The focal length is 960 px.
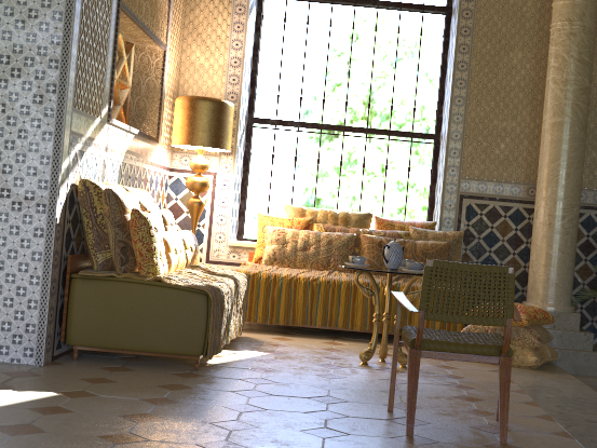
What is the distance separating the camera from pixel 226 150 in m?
12.4

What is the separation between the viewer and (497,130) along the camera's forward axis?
12822 mm

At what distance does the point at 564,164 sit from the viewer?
1186 centimetres

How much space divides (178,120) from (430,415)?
6.03 meters

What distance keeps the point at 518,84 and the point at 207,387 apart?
7060 mm

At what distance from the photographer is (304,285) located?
38.1ft

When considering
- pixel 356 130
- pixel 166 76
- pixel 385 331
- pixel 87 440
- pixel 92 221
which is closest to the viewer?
pixel 87 440

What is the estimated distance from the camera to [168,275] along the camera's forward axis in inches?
346

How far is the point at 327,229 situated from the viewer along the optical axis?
40.8 feet

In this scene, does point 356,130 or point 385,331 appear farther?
point 356,130

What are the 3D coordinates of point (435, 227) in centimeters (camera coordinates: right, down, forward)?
(192, 5, 1329)

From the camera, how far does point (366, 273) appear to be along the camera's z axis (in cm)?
954

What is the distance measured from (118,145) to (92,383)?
10.7 feet

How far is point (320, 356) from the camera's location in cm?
993

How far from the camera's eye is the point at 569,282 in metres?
11.9

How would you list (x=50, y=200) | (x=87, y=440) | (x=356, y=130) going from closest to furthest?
(x=87, y=440) → (x=50, y=200) → (x=356, y=130)

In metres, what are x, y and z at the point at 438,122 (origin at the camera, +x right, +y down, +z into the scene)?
(2.04, -1.48, 13.80)

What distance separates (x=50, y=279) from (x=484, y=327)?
4870 mm

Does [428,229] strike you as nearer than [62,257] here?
No

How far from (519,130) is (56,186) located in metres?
6.97

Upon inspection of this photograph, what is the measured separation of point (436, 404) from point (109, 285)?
2.98 metres

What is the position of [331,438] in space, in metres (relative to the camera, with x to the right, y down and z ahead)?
(0.22, 1.39, 6.18)

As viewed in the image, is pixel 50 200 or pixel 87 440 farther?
pixel 50 200
